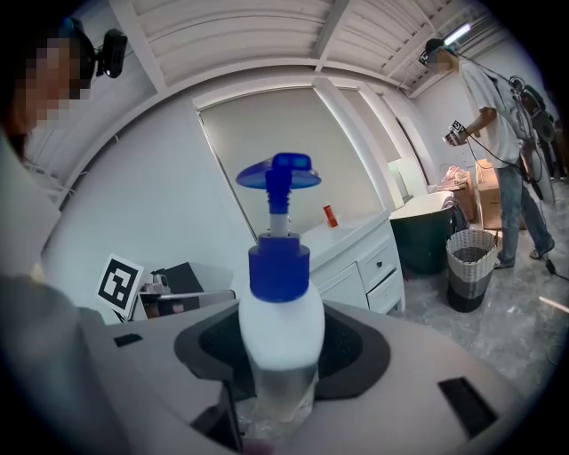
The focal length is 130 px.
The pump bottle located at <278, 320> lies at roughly 6.8 centimeters from the camera.
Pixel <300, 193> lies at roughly 124.6 centimeters from the camera.
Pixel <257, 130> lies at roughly 118.4 centimeters from the camera.
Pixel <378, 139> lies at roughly 157.9 centimeters from the camera.
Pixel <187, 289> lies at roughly 71.7 centimeters from the camera.
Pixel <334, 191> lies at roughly 134.3 centimeters from the camera.
